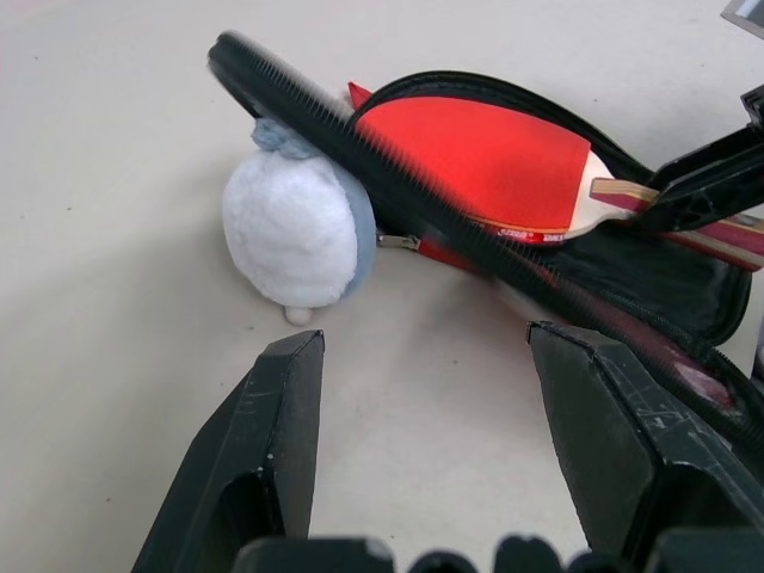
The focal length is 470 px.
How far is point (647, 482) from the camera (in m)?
0.061
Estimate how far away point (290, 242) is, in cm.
19.4
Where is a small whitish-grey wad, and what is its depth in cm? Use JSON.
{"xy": [293, 233], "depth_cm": 19.2}
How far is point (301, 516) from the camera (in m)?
0.073
